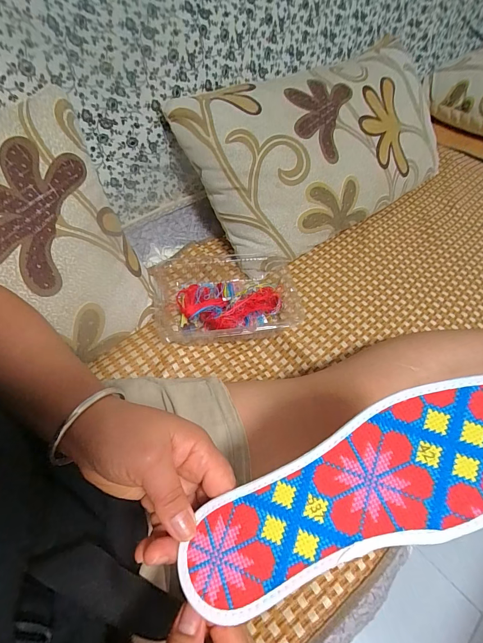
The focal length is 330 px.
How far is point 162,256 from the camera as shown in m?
0.646

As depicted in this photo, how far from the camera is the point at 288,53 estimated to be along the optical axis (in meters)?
0.717

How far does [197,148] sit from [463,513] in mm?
588

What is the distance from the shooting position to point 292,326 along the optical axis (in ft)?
1.848

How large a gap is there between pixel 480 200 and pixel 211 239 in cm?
69.6

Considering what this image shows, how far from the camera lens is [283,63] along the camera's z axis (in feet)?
2.339

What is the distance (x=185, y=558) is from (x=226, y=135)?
22.72 inches

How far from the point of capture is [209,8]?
22.78 inches

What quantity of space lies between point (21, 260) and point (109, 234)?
4.67 inches

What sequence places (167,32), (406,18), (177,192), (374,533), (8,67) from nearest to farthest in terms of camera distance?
(374,533) → (8,67) → (167,32) → (177,192) → (406,18)

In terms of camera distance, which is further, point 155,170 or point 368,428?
point 155,170

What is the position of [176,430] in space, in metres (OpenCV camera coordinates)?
(-0.045, 0.076, 0.226)

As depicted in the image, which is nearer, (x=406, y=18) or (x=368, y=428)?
(x=368, y=428)

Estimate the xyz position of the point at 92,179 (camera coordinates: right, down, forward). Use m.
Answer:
(-0.205, -0.196, 0.448)

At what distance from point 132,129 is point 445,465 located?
2.054 feet

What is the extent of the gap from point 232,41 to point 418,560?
1172mm

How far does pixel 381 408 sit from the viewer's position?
0.218m

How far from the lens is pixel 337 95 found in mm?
643

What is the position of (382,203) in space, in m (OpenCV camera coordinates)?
(0.309, -0.259, 0.712)

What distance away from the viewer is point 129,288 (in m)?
0.488

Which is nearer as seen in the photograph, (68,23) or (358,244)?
(68,23)

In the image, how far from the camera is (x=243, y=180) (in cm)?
57.0

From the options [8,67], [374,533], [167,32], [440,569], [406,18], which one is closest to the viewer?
[374,533]
